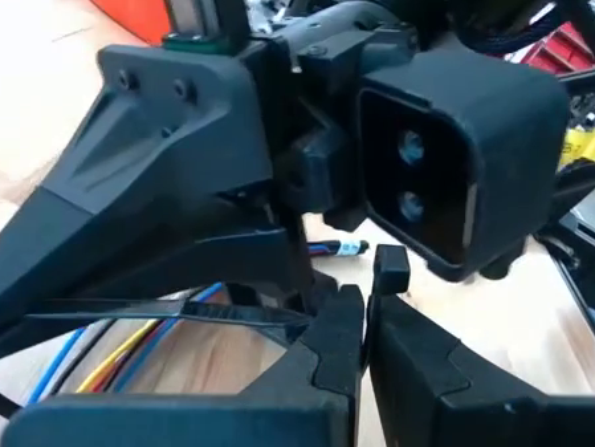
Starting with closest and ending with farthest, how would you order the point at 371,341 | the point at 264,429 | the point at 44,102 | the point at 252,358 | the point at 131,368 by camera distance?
the point at 264,429
the point at 371,341
the point at 131,368
the point at 252,358
the point at 44,102

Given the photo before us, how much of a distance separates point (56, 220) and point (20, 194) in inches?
4.73

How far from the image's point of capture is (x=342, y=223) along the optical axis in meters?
0.14

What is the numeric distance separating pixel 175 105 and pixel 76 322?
5.7 centimetres

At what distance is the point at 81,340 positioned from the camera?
16.4 cm

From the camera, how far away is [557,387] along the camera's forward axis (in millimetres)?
298

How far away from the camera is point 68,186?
0.11 m

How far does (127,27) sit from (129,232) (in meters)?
0.33

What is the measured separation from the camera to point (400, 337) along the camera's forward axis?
7.5 cm

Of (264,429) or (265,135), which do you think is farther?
(265,135)

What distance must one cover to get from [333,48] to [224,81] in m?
0.04

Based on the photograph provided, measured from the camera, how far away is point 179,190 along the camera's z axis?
4.32 inches

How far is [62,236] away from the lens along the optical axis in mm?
97

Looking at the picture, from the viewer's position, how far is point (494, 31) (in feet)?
0.50

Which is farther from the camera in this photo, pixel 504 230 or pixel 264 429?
pixel 504 230

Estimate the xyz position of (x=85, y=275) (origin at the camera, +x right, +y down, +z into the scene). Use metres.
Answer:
(-0.050, 0.012, 0.103)

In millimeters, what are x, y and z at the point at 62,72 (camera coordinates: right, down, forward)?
(-149, -96, 281)
